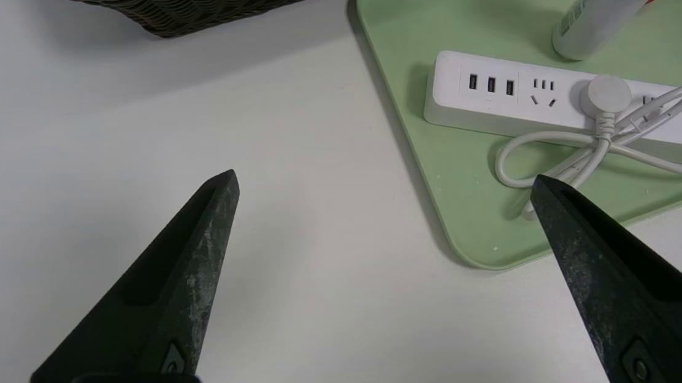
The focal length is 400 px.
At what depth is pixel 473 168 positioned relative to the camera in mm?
306

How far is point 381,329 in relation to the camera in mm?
277

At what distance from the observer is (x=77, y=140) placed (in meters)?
0.314

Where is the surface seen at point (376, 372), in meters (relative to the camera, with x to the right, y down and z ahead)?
(0.025, 0.125, 0.270)

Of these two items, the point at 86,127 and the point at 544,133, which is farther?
the point at 86,127

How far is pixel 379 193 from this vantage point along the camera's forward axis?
0.303 meters

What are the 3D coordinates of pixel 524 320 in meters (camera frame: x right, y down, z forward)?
(0.133, 0.093, 0.279)

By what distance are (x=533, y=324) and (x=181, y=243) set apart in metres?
0.269

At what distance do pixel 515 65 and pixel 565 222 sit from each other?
230mm

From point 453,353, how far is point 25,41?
42.3 cm

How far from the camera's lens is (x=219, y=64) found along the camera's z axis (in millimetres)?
333

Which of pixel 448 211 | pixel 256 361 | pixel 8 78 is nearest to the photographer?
pixel 256 361

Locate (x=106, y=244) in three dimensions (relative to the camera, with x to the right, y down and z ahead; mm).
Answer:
(-172, 39, 292)

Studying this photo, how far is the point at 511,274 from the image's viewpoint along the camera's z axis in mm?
288

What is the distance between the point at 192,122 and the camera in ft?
1.045

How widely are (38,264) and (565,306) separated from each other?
0.383 metres

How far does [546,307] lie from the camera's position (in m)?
0.281

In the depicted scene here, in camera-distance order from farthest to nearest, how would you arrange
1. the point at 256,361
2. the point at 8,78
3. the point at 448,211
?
the point at 8,78
the point at 448,211
the point at 256,361

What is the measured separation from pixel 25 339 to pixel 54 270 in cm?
4.8

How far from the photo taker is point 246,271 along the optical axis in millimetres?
287

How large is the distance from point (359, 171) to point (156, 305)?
0.241m
